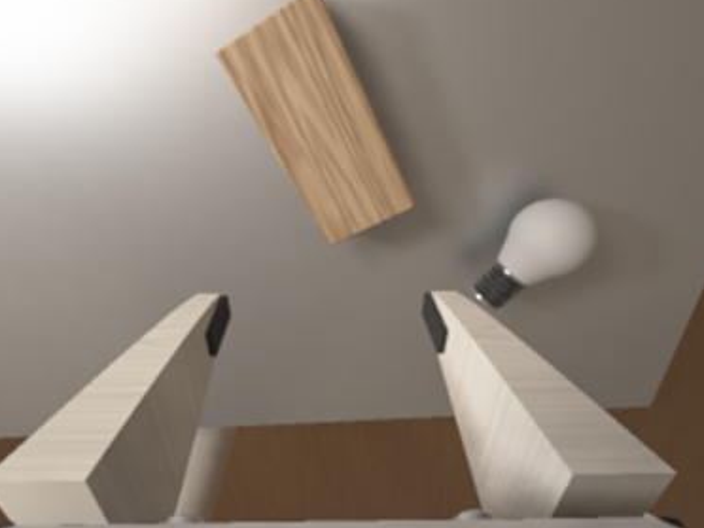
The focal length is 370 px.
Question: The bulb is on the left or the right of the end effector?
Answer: right

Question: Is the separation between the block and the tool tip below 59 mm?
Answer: nope

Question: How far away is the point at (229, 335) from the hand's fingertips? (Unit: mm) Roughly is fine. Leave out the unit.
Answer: 221

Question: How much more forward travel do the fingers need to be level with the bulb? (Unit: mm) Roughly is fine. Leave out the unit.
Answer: 99

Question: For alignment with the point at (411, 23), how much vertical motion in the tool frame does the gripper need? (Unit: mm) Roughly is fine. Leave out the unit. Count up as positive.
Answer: +82

